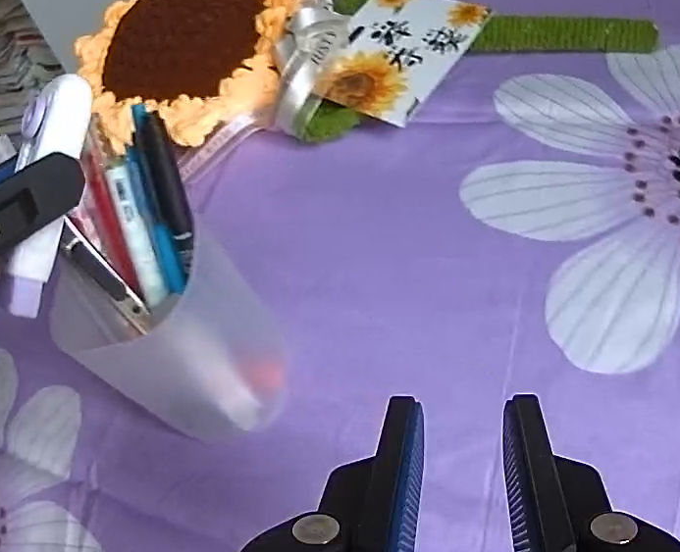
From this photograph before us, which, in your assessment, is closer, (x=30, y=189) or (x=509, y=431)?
(x=509, y=431)

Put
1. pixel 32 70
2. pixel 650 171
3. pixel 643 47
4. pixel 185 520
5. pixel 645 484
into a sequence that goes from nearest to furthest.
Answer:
1. pixel 645 484
2. pixel 185 520
3. pixel 650 171
4. pixel 643 47
5. pixel 32 70

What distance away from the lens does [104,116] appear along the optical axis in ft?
1.27

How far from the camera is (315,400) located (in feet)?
0.90

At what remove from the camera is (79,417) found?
0.31m

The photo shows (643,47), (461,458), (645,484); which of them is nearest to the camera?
(645,484)

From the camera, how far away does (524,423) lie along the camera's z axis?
10.6 centimetres

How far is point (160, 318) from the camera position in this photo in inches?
9.83

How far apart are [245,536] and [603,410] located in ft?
0.54

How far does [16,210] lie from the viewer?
0.16 metres

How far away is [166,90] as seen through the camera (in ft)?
1.26

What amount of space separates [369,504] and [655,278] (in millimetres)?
218

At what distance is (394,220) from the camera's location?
31.9 cm

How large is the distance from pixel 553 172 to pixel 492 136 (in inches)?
1.79

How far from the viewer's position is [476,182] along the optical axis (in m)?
0.32

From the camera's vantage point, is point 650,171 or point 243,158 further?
point 243,158

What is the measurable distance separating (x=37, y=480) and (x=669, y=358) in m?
0.33

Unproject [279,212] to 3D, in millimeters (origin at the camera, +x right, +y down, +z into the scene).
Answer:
(-36, -37, 350)

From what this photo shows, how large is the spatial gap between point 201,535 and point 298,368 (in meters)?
0.09

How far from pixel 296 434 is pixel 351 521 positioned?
18.7cm

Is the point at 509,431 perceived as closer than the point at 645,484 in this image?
Yes

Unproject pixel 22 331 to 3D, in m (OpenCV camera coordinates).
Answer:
(-0.219, 0.038, 0.372)

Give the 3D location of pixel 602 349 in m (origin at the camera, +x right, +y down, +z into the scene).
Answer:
(0.112, 0.033, 0.242)
